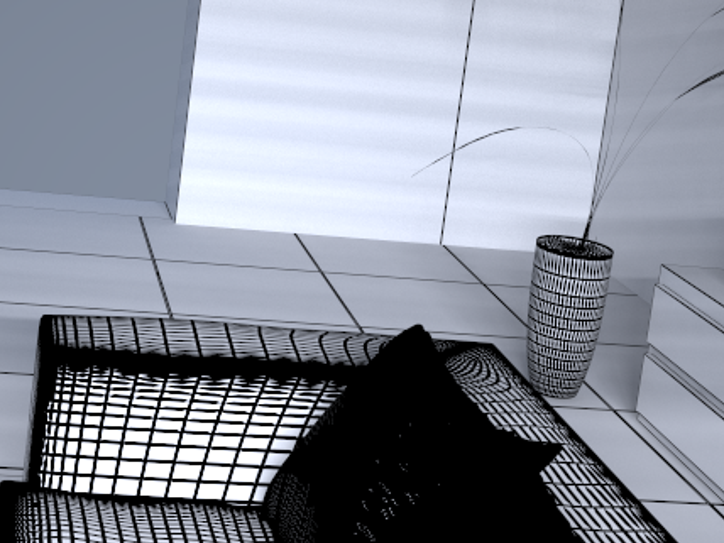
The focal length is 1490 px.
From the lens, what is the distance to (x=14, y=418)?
3.69 m

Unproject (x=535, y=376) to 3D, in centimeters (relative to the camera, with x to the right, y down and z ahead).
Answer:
(49, 29, 440)

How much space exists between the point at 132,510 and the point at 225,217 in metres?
3.23

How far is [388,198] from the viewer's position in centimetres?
591

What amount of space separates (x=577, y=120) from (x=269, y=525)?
3708 millimetres

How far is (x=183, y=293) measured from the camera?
16.0 feet

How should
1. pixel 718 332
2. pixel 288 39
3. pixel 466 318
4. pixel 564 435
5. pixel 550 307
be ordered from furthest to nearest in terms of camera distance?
1. pixel 288 39
2. pixel 466 318
3. pixel 550 307
4. pixel 718 332
5. pixel 564 435

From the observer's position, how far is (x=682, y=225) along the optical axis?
17.5 ft

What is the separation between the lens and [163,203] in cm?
605

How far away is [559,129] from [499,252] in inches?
21.4

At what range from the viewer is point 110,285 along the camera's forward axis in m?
4.87

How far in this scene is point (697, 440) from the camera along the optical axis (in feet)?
13.0

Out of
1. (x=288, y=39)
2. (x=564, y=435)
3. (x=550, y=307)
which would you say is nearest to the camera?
(x=564, y=435)

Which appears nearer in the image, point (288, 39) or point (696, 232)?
point (696, 232)

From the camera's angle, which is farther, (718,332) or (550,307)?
(550,307)

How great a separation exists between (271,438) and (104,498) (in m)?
0.31

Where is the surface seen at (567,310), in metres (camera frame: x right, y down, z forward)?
(0.57, 0.10, 4.29)

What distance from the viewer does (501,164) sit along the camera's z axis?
5.98 meters

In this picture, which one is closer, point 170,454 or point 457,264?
point 170,454

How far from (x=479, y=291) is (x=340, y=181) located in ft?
2.55

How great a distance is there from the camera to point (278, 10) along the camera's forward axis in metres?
5.60

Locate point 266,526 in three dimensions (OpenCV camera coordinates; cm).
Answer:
(-17, 43, 265)

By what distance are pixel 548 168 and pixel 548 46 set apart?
1.61 feet
